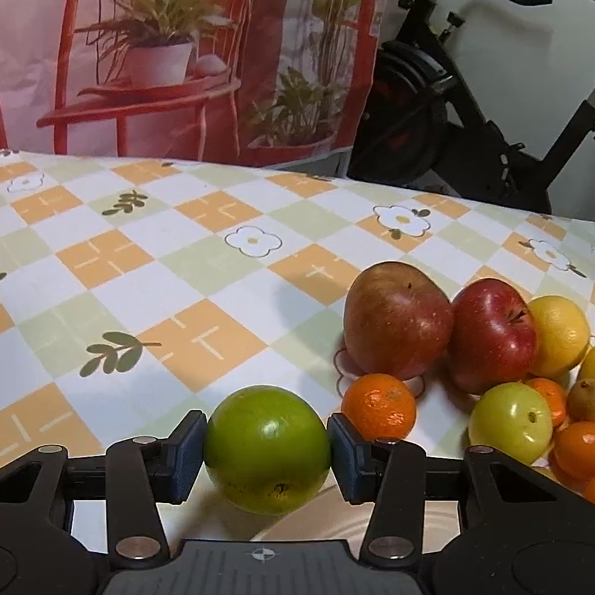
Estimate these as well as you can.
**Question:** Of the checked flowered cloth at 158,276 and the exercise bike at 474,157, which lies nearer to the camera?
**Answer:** the checked flowered cloth

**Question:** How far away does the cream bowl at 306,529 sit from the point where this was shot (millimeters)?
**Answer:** around 149 millimeters

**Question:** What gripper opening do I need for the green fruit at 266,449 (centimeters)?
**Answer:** around 4.1 centimeters

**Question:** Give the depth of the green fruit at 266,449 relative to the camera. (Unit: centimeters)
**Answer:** around 12.9 centimeters

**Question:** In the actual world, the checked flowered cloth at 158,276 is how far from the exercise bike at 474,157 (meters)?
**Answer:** around 1.156 meters

